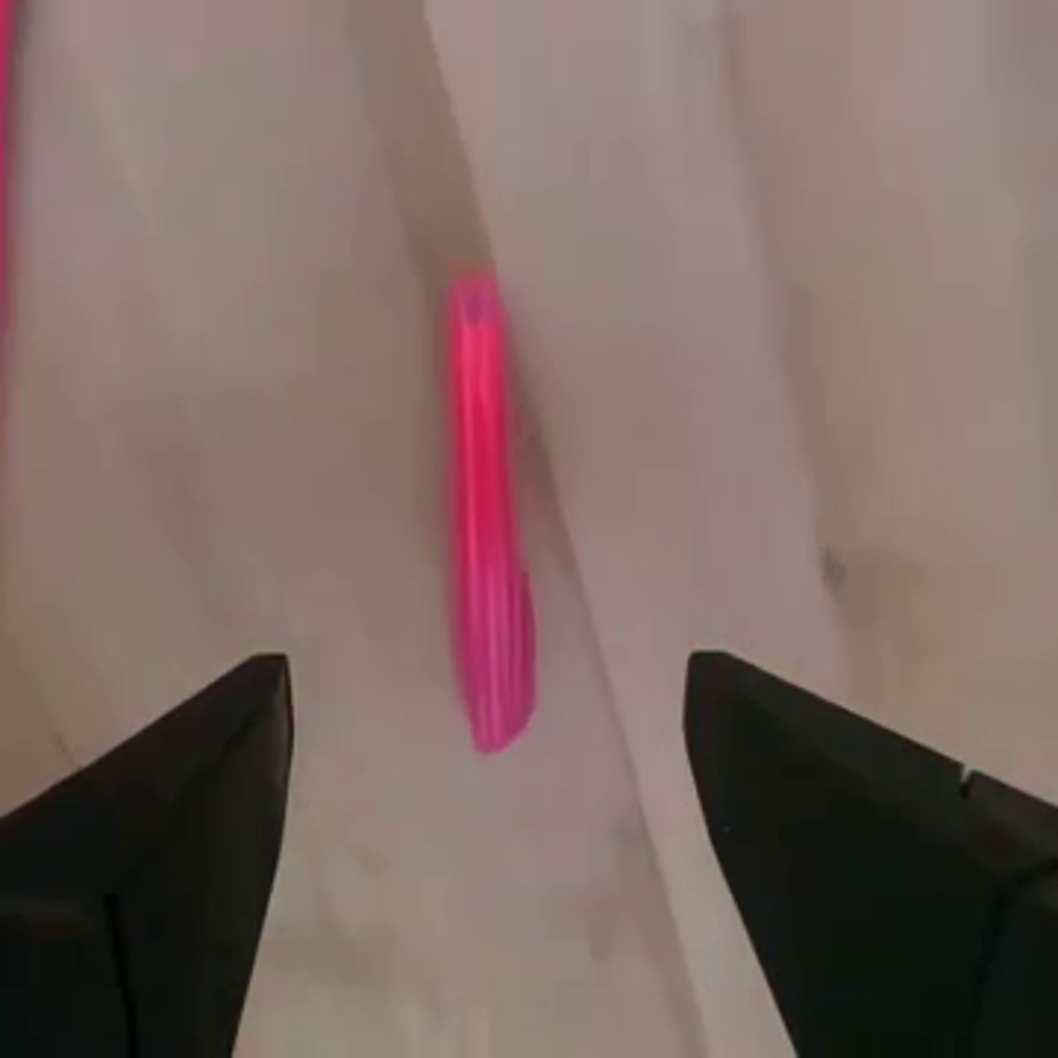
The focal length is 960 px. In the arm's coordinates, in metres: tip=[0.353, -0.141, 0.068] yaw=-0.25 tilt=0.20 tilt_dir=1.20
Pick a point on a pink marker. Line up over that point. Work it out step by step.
Pink marker: at (492, 571)
Spot straight below the gripper: (459, 587)
Error right in the picture ≈ 0.005 m
Error up in the picture ≈ 0.003 m
Picture right, in the arm's axes = (cos(yaw), sin(yaw)) = (cos(-0.25), sin(-0.25)) = (0.969, -0.247)
Picture up, in the arm's axes = (-sin(yaw), cos(yaw)) = (0.247, 0.969)
Move = error right × picture right + error up × picture up = 0.005 × (0.969, -0.247) + 0.003 × (0.247, 0.969) = (0.006, 0.002) m
Goal = tip + move = (0.353, -0.141) + (0.006, 0.002) = (0.359, -0.139) m
Distance to move = √(0.006² + 0.002²) = 0.006 m
Lined up before moving (within 0.02 m)? 0.006 < 0.02, so yes
